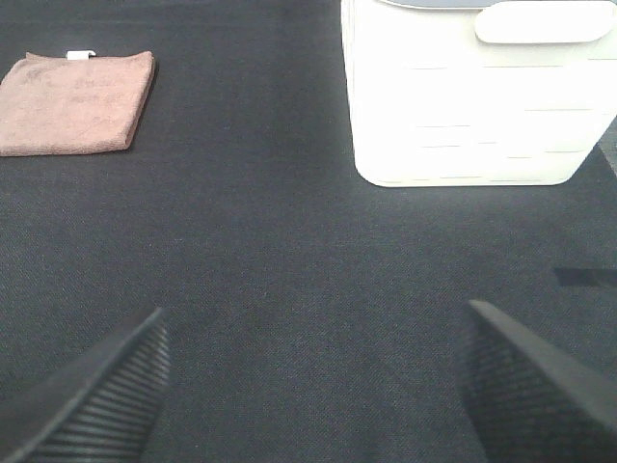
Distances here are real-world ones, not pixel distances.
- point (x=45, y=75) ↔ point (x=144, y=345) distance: 580 millimetres
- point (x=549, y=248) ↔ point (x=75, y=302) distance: 398 millimetres
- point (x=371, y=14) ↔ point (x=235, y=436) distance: 300 millimetres
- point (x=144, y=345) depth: 101 millimetres
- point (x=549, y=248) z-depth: 421 millimetres
